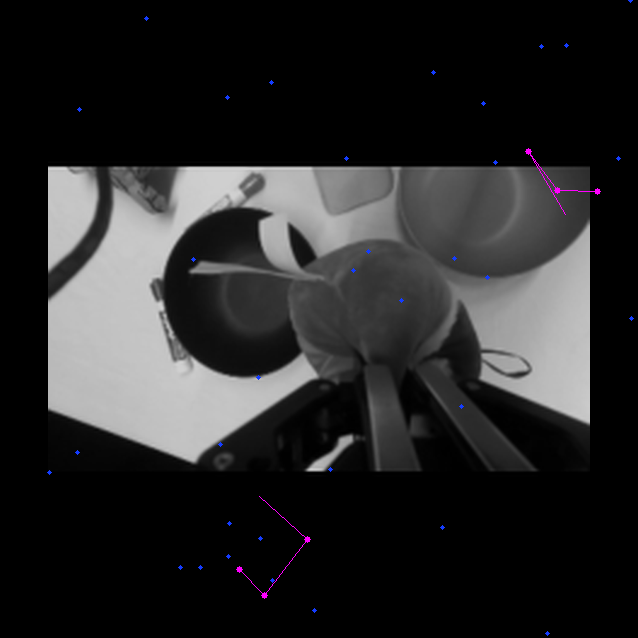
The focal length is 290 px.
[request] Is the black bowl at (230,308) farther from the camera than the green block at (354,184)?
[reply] Yes
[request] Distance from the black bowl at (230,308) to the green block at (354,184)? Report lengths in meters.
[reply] That's roughly 0.206 m.
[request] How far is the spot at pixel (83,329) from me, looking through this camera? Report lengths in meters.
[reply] 0.399 m from the camera.
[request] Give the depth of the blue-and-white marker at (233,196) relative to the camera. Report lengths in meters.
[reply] 0.339 m or so.
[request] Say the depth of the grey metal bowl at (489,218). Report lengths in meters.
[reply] Depth: 0.318 m.
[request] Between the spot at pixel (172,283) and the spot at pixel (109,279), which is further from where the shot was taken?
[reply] Probably the spot at pixel (109,279).
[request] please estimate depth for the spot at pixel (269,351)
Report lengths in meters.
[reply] 0.345 m.
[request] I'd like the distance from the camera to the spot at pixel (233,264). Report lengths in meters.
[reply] That's 0.355 m.
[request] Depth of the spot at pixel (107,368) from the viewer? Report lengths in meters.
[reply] The spot at pixel (107,368) sits about 0.402 m away.
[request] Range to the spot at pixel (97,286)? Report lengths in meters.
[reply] Close to 0.389 m.
